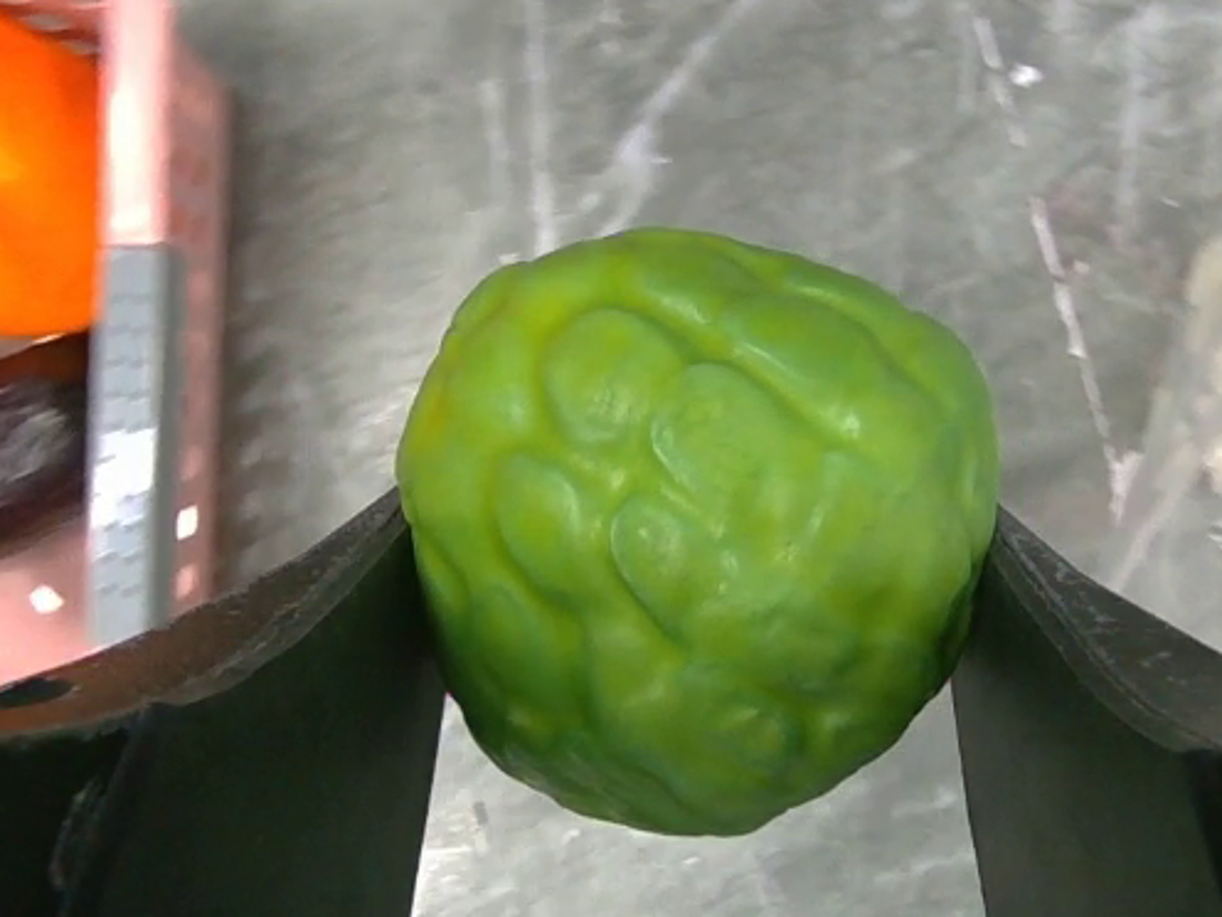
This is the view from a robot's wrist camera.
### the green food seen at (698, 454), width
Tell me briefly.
The breadth of the green food seen at (698, 454) is about 6.5 cm.

